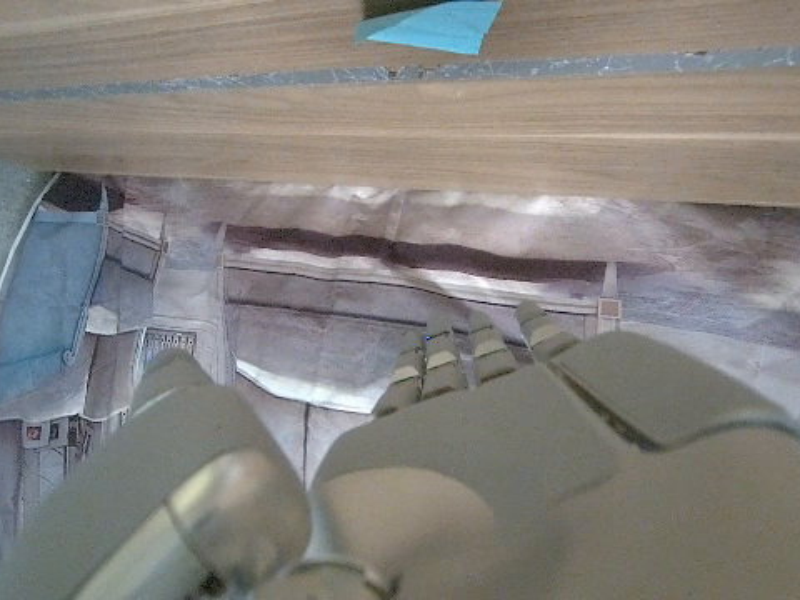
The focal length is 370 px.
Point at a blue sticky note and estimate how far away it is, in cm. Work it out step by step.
Pixel: (449, 25)
Endpoints: (357, 27), (489, 27)
Size in pixels = 489 - 357 = 132 px
True size ≈ 8.2 cm
Distance = focal length · true size / size in pixels = 370 · 8.2 / 132 = 23.0 cm
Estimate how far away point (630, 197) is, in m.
0.471
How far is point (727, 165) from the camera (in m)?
0.357
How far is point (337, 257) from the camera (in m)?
0.558
